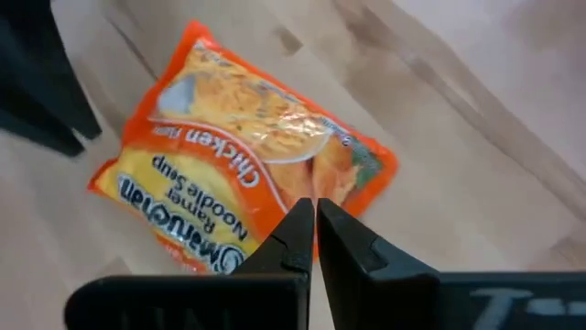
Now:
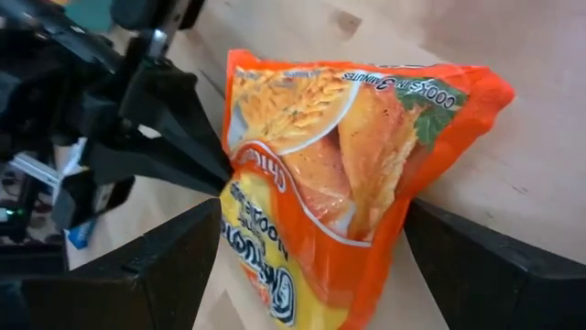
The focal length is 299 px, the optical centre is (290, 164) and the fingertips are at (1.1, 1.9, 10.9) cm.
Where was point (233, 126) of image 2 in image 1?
[174, 92]
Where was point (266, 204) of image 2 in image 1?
[224, 194]
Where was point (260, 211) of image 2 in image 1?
[212, 197]
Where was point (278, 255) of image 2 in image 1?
[231, 235]
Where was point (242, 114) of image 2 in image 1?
[193, 87]
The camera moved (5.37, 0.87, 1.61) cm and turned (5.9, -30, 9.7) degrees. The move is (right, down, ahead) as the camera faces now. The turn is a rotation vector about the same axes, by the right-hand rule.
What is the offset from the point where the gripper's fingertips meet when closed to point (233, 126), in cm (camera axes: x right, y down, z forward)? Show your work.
Match in image 1: (174, 92)
Lens distortion: small
Corrected for the turn = (174, 92) rotated by (-5.9, 30, -9.7) degrees = (329, 134)
Disparity in x = 329 - 233 = 96 px
Pixels from centre = 329 - 290 = 39 px
Depth = (focal length × move right - pixels from centre × move ahead) / disparity = (299 × 5.37 - 39 × 1.61) / 96 = (1605.63 - 62.79) / 96 = 1542.84 / 96 = 16.1 cm
Right of the camera = (x - centre x) × depth / focal length = (233 - 290) × 16.1 / 299 = -3.1 cm
Down from the camera = (y - centre y) × depth / focal length = (126 - 164) × 16.1 / 299 = -2.0 cm
Offset = (right, down, depth) - fingertips = (-3.1, -2.0, 16.1) - (1.1, 1.9, 10.9) = (-4.2, -3.9, 5.2) cm
Is that point where the fingertips would close? no
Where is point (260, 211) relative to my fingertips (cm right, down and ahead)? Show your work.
Match in image 1: (212, 197)
Lens distortion: small
Corrected for the turn = (212, 197) rotated by (-5.9, 30, -9.7) degrees = (381, 229)
Disparity in x = 381 - 260 = 121 px
Pixels from centre = 381 - 290 = 91 px
Depth = (focal length × move right - pixels from centre × move ahead) / disparity = (299 × 5.37 - 91 × 1.61) / 121 = (1605.63 - 146.51) / 121 = 1459.12 / 121 = 12.1 cm
Right of the camera = (x - centre x) × depth / focal length = (260 - 290) × 12.1 / 299 = -1.2 cm
Down from the camera = (y - centre y) × depth / focal length = (211 - 164) × 12.1 / 299 = 1.9 cm
Offset = (right, down, depth) - fingertips = (-1.2, 1.9, 12.1) - (1.1, 1.9, 10.9) = (-2.3, 0.0, 1.2) cm
Is that point where the fingertips would close? maybe
